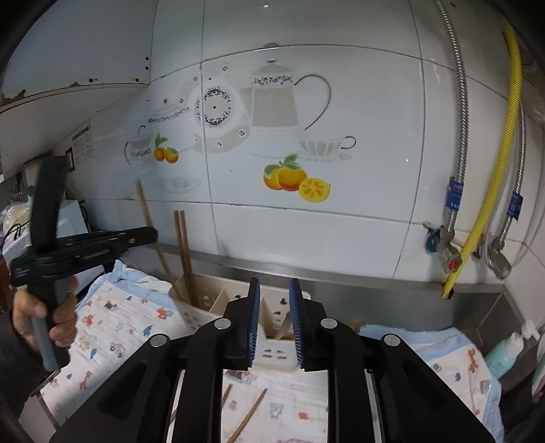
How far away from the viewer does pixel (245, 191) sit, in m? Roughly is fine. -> 0.33 m.
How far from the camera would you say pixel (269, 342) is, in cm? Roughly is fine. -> 25 cm.
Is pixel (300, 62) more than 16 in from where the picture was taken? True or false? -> False.
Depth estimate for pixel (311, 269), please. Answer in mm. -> 361 mm.
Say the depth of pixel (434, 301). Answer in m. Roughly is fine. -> 0.29 m.
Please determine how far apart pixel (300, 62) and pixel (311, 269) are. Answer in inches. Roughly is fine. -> 13 in.
